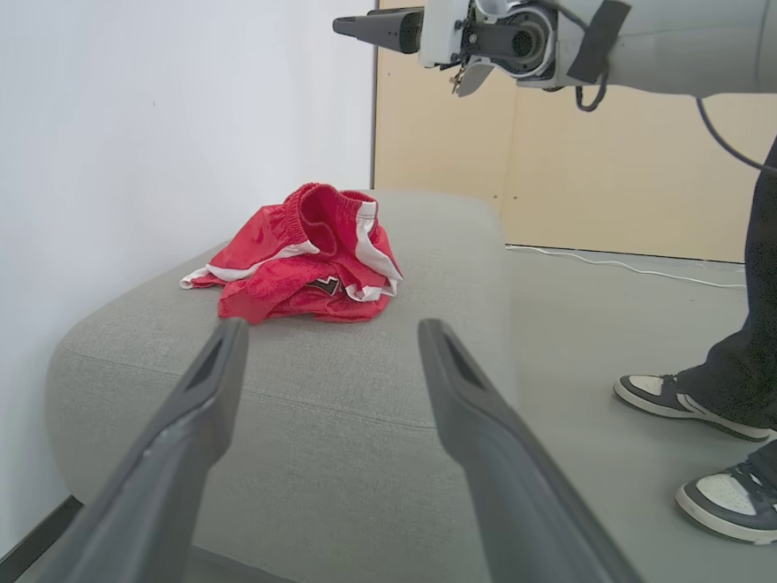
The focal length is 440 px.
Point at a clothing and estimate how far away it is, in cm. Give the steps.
Location: (297, 264)
Endpoints: (289, 195), (292, 316)
Size in the image = sqrt((292 - 289)**2 + (316 - 195)**2) = 121 px
Physical size ~ 13.1 cm
Distance from the camera = focal length * physical size / size in the image = 440 * 13.1 / 121 = 47.6 cm
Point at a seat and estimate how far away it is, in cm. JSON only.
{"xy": [324, 406], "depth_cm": 39.8}
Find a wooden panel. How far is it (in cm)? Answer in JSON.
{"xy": [615, 177], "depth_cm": 163.9}
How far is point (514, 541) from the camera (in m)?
0.061
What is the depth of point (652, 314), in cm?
129.4
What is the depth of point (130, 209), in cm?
67.3
